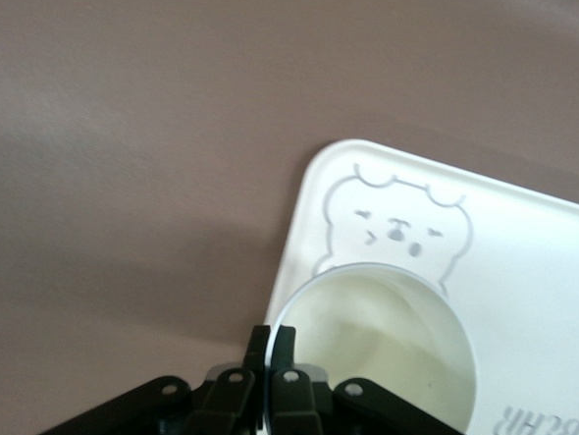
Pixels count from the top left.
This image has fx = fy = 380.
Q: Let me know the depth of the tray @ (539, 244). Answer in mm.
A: 257 mm.
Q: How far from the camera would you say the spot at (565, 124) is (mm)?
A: 257 mm.
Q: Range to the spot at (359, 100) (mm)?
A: 246 mm.
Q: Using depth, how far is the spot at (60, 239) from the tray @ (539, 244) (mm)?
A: 315 mm.
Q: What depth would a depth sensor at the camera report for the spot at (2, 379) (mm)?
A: 239 mm.
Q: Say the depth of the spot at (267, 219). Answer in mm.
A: 245 mm.
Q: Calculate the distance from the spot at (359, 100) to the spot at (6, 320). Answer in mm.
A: 262 mm.
